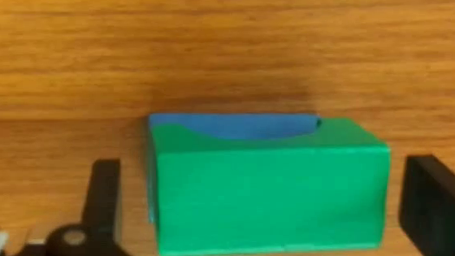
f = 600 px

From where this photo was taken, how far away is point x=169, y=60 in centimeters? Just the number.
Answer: 19.1
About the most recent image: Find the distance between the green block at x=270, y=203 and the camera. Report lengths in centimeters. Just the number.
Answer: 15.9
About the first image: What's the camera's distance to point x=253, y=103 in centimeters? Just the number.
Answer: 19.8
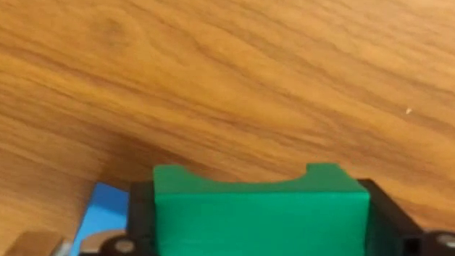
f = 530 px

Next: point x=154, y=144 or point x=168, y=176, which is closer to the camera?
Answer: point x=168, y=176
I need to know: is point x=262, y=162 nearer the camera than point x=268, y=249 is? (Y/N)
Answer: N.
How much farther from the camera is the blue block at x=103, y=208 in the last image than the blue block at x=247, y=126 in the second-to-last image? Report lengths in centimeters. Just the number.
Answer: 4.8
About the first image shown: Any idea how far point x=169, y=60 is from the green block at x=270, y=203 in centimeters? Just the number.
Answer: 6.0
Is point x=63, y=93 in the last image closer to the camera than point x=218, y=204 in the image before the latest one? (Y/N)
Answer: N.
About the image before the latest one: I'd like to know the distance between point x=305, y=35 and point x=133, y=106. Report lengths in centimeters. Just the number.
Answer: 6.0
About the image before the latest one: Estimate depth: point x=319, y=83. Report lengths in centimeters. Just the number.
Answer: 20.0
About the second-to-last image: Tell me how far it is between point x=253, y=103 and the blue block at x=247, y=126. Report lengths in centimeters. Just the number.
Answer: 1.5
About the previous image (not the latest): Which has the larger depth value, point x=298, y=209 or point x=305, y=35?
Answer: point x=305, y=35
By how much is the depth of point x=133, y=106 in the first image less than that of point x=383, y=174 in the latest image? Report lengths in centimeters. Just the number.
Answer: 6.7
